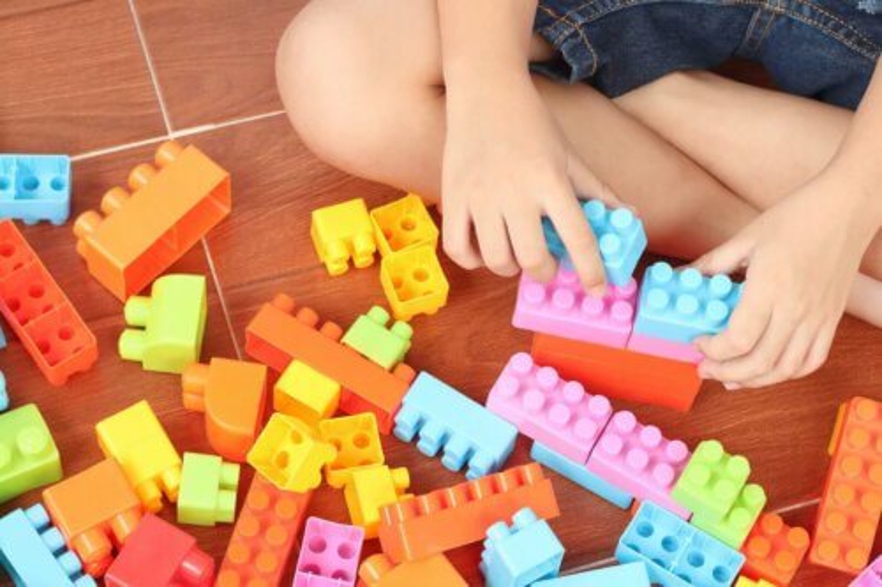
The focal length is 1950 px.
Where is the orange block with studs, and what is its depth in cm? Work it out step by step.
Location: (152, 219)
Edges: (92, 274), (214, 163)
Span in the image = sqrt((214 - 92)^2 + (274 - 163)^2) = 165 px
Real span: about 9.0 cm
Distance = focal length * real span / span in the image = 1950 * 9.0 / 165 = 106.4 cm
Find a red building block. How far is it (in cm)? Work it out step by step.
Location: (327, 358)
Edges: (256, 316), (399, 402)
Span in the image = sqrt((399 - 256)^2 + (402 - 316)^2) = 167 px
Real span: about 8.9 cm
Distance = focal length * real span / span in the image = 1950 * 8.9 / 167 = 103.9 cm
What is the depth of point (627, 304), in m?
1.00
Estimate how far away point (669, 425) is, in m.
1.06
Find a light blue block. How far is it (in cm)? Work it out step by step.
Location: (604, 577)
Edges: (531, 586), (648, 575)
Span in the image = sqrt((648 - 531)^2 + (586 - 575)^2) = 118 px
Real span: about 5.8 cm
Distance = focal length * real span / span in the image = 1950 * 5.8 / 118 = 95.8 cm
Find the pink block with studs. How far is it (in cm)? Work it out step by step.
Location: (549, 408)
Edges: (500, 378), (598, 438)
Span in the image = sqrt((598 - 500)^2 + (438 - 378)^2) = 115 px
Real span: about 6.1 cm
Distance = focal length * real span / span in the image = 1950 * 6.1 / 115 = 103.4 cm
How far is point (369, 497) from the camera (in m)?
1.00
